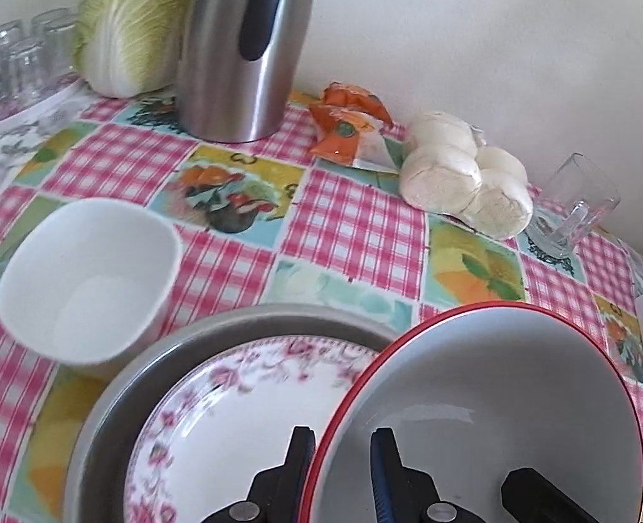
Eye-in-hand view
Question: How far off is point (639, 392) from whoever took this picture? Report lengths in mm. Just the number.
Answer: 322

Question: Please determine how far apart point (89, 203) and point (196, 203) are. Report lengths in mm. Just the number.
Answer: 110

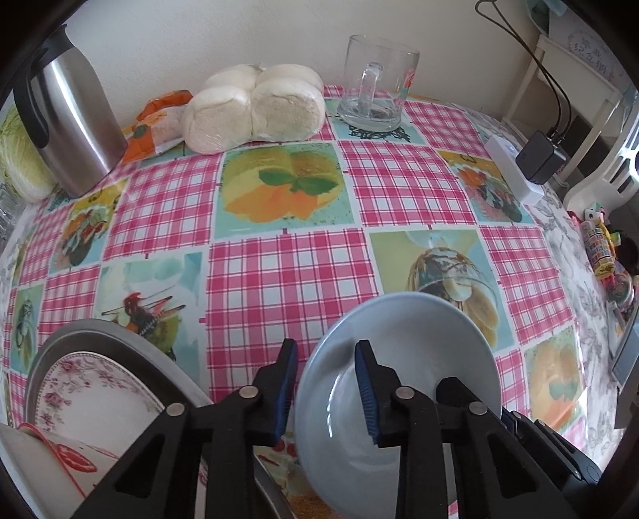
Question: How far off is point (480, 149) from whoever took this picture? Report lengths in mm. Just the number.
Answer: 271

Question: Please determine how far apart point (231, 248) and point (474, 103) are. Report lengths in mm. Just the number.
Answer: 578

